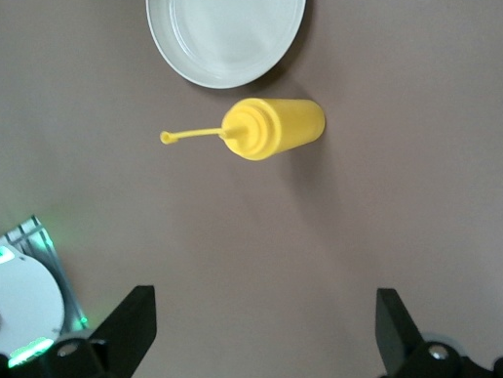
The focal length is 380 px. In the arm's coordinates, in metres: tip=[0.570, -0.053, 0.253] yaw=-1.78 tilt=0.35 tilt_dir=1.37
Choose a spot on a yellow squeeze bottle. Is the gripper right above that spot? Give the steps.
Yellow squeeze bottle: at (259, 128)
Going straight down, the gripper lands at: (365, 186)
Offset right in the image ~ -0.051 m
Offset up in the image ~ 0.068 m
Image right, in the arm's axes = (cos(yaw), sin(yaw)) = (cos(-1.78), sin(-1.78)) = (-0.208, -0.978)
Image up, in the arm's axes = (-sin(yaw), cos(yaw)) = (0.978, -0.208)
Move = offset right * image right + offset up * image up = -0.051 * (-0.208, -0.978) + 0.068 * (0.978, -0.208) = (0.077, 0.036) m
New position = tip + move = (0.570, -0.053) + (0.077, 0.036) = (0.647, -0.017) m
Length of the move = sqrt(0.077**2 + 0.036**2) = 0.085 m
Lined up (within 0.02 m)? 0.085 >= 0.02, so no
